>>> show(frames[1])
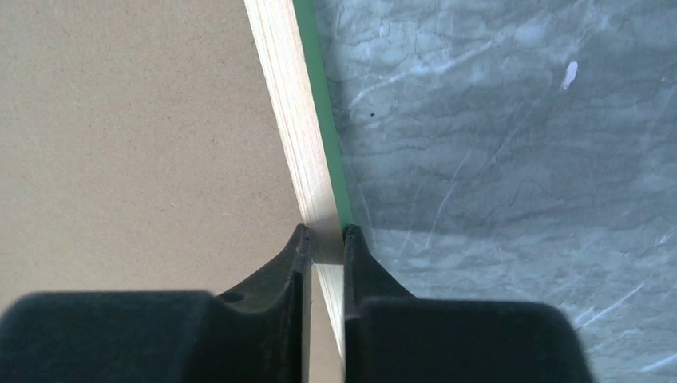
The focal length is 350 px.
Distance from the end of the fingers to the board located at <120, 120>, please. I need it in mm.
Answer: 109 mm.
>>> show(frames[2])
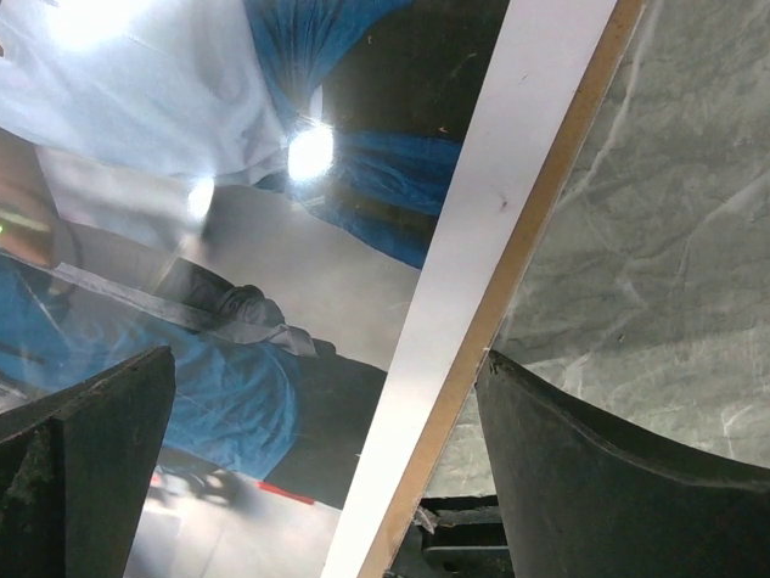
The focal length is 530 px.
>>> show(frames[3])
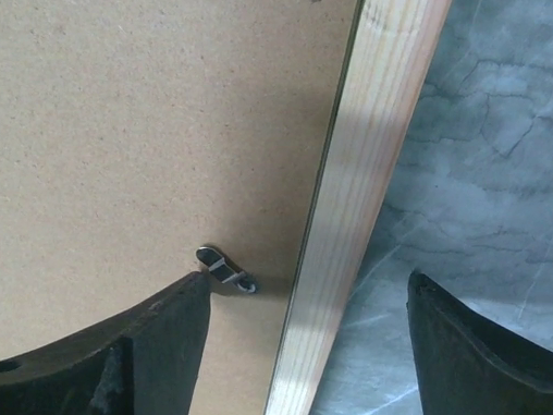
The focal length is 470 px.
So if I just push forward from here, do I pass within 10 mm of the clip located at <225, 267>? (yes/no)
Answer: No.
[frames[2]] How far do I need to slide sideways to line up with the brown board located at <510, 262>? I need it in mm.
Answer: Right 45 mm.
